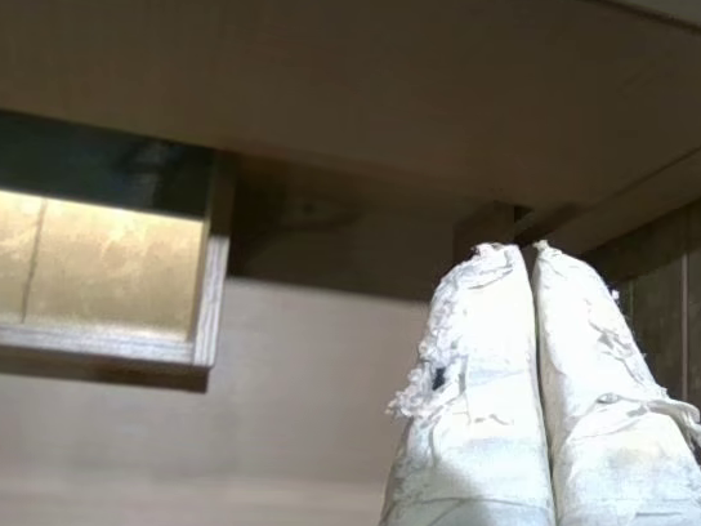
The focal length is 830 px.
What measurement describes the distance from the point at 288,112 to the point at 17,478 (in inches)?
16.66

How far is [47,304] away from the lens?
812 mm

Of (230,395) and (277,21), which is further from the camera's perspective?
(230,395)

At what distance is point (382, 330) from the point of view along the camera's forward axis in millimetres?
886

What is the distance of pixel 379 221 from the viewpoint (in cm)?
90.8

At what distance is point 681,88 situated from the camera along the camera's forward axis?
49.8 cm

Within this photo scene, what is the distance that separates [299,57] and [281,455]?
0.45 meters

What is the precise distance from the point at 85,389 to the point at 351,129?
1.217 ft

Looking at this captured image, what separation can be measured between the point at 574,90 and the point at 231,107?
0.780 ft

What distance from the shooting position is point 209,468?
0.81 metres

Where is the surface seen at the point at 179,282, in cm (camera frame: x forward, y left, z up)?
(84.4, 16.4, -2.1)

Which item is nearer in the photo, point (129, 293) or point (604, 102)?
point (604, 102)

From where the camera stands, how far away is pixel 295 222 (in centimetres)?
88.4

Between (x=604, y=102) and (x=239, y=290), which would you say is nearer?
(x=604, y=102)

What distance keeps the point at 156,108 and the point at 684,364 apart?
0.47 meters

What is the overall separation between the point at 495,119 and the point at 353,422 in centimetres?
39.9

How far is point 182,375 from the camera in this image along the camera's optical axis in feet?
2.71

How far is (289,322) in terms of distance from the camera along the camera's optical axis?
2.827 ft

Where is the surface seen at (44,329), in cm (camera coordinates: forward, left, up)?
(69.8, 24.1, -5.5)

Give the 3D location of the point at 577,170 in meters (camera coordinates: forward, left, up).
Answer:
(0.653, -0.181, 0.073)

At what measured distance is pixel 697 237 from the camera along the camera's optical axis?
2.272 feet
